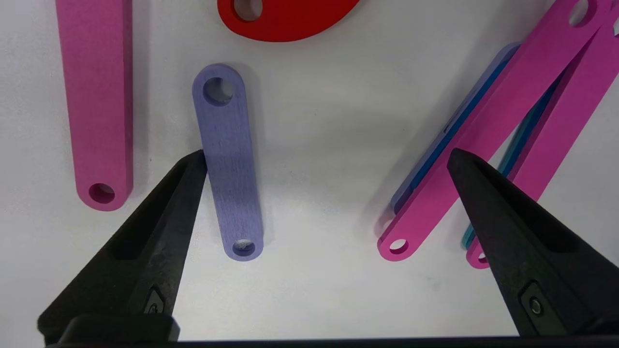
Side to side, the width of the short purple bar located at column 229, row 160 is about 1.8 cm.
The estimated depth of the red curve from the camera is 9.9 cm.
